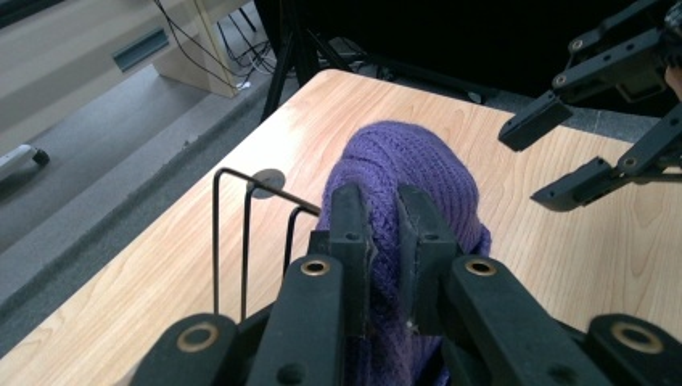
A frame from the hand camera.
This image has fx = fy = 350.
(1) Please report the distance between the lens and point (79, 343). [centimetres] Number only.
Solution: 33
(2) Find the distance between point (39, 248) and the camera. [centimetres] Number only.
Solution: 117
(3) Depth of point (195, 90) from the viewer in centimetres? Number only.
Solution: 166
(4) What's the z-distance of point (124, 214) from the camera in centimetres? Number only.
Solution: 122
